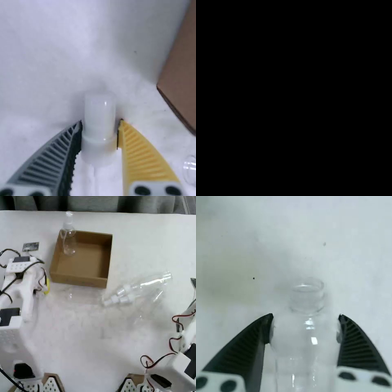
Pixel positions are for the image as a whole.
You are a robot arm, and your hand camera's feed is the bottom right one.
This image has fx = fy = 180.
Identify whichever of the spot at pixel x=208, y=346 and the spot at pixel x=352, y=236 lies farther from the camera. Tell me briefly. Looks like the spot at pixel x=208, y=346.
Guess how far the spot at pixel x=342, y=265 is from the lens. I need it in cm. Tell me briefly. Looks like 12.3 cm.
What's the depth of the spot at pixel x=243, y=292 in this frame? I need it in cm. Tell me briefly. 13.3 cm from the camera.
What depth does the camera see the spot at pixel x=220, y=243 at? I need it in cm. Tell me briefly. Estimated at 11.8 cm.
